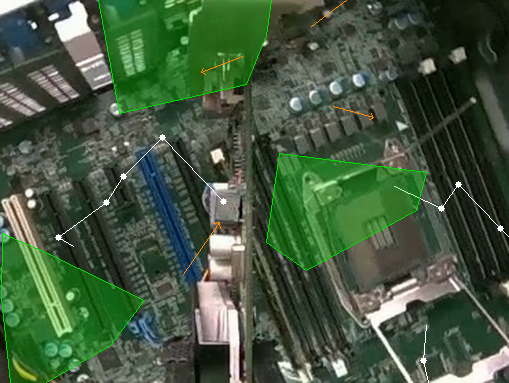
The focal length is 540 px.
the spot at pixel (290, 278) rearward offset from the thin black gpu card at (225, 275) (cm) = 17.7
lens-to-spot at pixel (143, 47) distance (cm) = 26.0
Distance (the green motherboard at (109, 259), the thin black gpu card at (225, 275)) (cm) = 16.9
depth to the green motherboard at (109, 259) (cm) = 30.8
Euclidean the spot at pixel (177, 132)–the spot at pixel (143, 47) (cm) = 7.3
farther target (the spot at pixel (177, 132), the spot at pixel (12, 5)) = spot at pixel (177, 132)
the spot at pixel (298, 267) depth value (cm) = 33.5
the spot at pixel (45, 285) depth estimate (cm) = 29.8
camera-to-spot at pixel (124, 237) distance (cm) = 31.7
